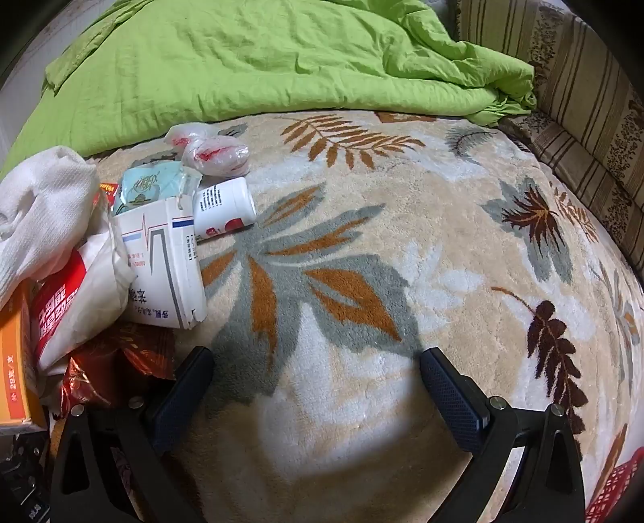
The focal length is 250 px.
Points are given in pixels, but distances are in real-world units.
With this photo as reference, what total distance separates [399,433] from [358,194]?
152mm

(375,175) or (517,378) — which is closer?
(517,378)

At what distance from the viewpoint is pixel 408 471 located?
72mm

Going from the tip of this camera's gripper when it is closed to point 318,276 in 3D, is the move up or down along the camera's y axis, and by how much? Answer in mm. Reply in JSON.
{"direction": "up", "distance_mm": 37}

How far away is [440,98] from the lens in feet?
0.973

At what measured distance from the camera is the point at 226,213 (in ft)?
0.421

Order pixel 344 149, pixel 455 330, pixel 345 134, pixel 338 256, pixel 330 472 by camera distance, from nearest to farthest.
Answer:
1. pixel 330 472
2. pixel 455 330
3. pixel 338 256
4. pixel 344 149
5. pixel 345 134

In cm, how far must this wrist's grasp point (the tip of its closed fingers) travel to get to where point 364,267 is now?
4.9

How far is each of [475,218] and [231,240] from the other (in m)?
0.180

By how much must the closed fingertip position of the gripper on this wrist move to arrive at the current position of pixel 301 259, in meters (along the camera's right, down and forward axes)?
(-0.010, -0.047, 0.006)

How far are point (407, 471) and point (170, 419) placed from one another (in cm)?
9.1

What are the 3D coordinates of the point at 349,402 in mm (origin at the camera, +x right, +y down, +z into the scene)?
(13, 51, 92)

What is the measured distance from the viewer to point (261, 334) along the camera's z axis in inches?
4.31

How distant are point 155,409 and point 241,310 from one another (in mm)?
66

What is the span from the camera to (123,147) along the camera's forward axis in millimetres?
243

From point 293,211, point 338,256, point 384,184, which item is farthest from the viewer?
point 384,184

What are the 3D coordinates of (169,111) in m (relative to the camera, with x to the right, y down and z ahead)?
(-0.197, -0.222, 0.229)

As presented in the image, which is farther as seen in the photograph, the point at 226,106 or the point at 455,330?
the point at 226,106

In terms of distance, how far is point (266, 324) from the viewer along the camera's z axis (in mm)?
113

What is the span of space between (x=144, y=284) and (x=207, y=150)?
113 mm

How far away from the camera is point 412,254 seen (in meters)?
0.139

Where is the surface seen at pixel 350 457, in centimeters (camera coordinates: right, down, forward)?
(1.3, 7.0, 7.7)

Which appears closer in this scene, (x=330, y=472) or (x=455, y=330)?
(x=330, y=472)

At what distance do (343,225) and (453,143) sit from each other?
0.247m

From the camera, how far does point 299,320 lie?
4.49 inches

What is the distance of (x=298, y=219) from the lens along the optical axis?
0.153 m

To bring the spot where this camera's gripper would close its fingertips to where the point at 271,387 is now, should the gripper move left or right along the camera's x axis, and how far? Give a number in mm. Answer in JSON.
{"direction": "left", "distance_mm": 20}
